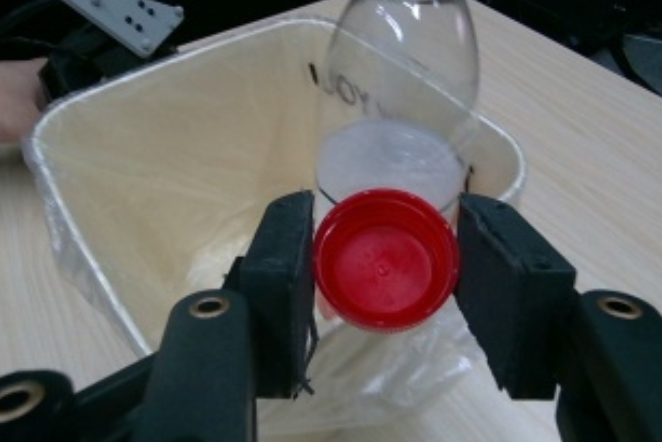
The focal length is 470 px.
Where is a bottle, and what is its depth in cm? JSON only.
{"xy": [397, 117], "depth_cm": 15.3}
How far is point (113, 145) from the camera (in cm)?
22.4
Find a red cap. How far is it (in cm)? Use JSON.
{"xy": [384, 242], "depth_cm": 9.8}
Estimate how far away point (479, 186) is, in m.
0.210
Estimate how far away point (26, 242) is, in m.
0.328
